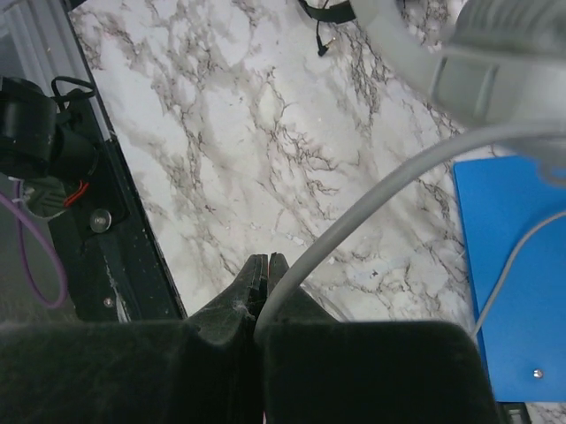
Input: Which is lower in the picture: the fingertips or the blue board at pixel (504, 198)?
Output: The fingertips.
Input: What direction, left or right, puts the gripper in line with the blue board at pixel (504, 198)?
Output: right
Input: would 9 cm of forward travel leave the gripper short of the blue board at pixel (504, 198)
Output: Yes.
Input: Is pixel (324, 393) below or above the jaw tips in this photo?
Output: Below.
